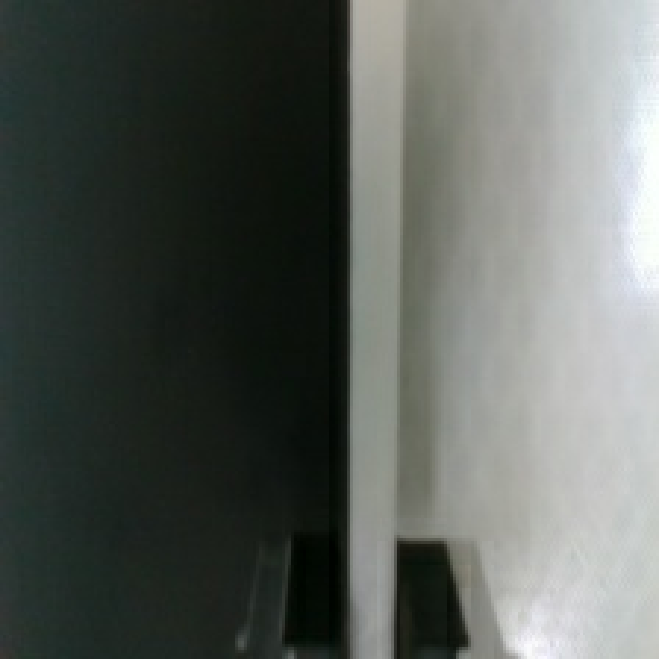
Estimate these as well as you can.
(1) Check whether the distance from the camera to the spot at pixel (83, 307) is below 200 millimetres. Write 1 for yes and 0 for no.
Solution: 1
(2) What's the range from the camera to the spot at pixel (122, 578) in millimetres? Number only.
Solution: 114
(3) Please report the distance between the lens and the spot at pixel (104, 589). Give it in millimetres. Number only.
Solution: 115
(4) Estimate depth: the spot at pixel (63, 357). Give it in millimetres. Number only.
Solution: 107
